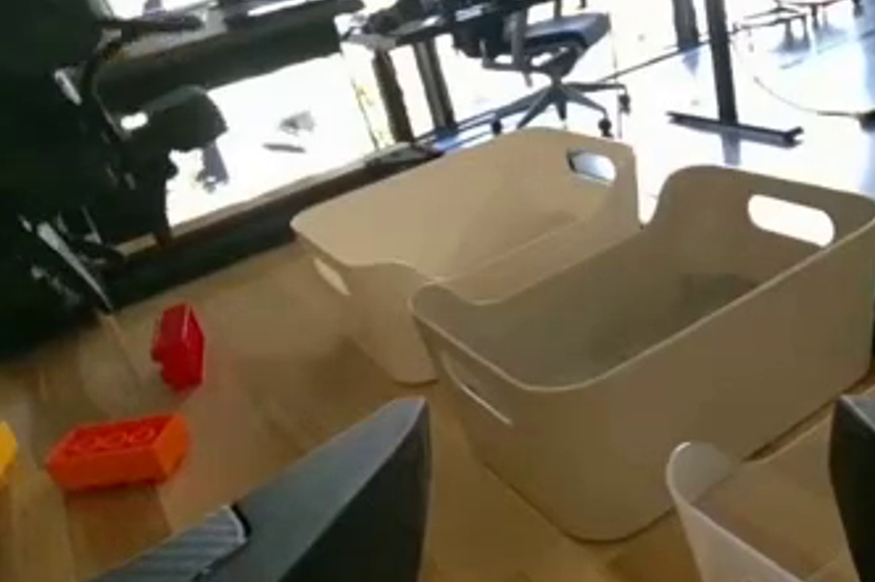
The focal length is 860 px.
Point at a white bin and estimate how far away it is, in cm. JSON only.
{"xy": [509, 201], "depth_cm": 62.6}
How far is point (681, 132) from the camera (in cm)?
343.1
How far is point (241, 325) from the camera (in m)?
0.616
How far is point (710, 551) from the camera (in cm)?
24.5
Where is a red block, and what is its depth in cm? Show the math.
Location: (177, 348)
Edges: (177, 306), (177, 388)
Span in the image = 388 - 306 = 82 px
Actual span ≈ 5.3 cm
Depth = focal length * actual span / span in the image = 860 * 5.3 / 82 = 55.6 cm
